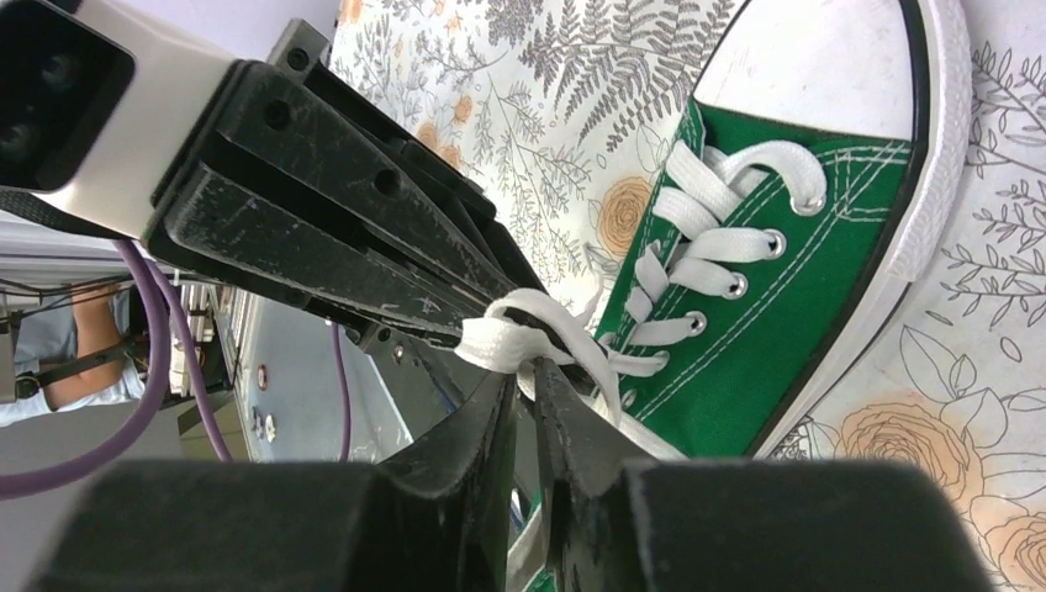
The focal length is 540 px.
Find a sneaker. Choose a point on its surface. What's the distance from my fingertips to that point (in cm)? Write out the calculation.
Where the fingertips would meet: at (525, 367), depth ~ 14.9 cm
Sneaker: at (797, 216), depth ~ 16.2 cm
Forward = object depth - fingertip depth = 16.2 - 14.9 = 1.3 cm
Right of the fingertips ~ 8.3 cm
Down from the fingertips ~ -4.4 cm
Straight-line distance = sqrt(forward**2 + right**2 + down**2) = sqrt(1.3**2 + 8.3**2 + (-4.4)**2) = 9.5 cm
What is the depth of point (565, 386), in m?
0.117
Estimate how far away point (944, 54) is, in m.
0.141
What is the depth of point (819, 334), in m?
0.167
